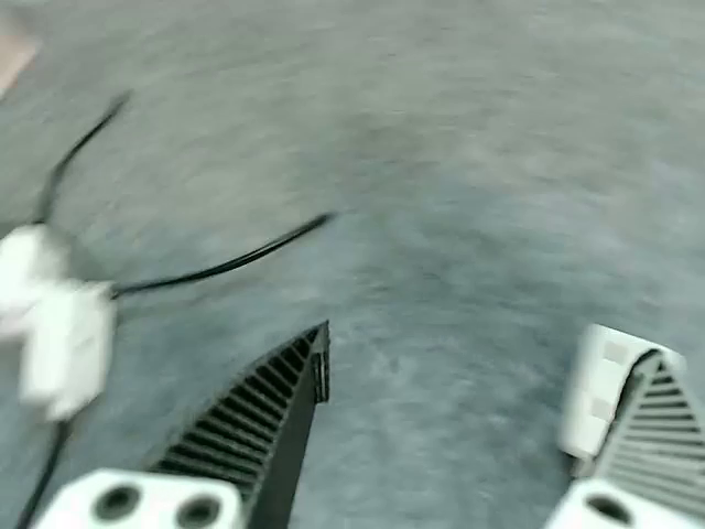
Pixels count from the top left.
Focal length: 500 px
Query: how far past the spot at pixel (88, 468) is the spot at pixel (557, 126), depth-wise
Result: about 4.5 centimeters
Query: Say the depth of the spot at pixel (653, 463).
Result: about 8.0 centimeters
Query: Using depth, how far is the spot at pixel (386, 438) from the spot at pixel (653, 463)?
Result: about 13.8 centimeters
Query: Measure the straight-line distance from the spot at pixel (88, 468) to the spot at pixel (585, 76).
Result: about 32.3 centimeters
